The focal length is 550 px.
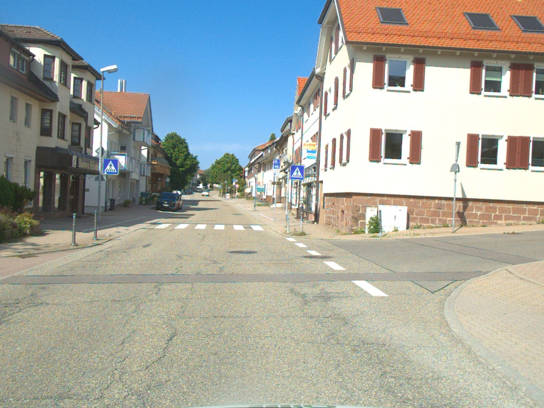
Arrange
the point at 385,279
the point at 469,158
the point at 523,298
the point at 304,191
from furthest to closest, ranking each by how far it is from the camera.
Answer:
the point at 304,191 → the point at 469,158 → the point at 385,279 → the point at 523,298

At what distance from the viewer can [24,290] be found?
28.7 feet

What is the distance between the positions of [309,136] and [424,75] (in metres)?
16.7

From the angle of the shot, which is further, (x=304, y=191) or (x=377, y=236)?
(x=304, y=191)

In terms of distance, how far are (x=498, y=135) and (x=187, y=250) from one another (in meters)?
14.5

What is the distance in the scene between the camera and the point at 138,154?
175ft

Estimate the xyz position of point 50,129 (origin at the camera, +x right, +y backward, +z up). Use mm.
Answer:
(-11747, -28908, 3752)

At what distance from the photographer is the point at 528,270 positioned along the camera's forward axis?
11.3 m

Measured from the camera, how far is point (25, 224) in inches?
718

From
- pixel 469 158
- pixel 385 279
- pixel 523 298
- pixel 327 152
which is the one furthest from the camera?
pixel 327 152

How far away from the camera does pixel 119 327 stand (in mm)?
6334

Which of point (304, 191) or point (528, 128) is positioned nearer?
point (528, 128)

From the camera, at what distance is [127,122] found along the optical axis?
48.3m

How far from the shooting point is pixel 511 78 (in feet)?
74.6

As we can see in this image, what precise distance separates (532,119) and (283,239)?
1151cm

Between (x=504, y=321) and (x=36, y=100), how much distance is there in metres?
26.1

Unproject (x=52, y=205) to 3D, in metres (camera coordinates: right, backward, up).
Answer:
(-12.52, -31.11, -0.10)

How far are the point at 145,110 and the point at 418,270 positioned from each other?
4250 cm

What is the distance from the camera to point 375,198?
22685 millimetres

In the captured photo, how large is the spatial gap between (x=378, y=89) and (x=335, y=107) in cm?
524

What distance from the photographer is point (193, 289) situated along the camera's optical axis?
357 inches

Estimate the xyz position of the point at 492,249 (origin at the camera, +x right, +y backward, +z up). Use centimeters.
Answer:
(612, -1538, -120)

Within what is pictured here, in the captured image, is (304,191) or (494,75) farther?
(304,191)
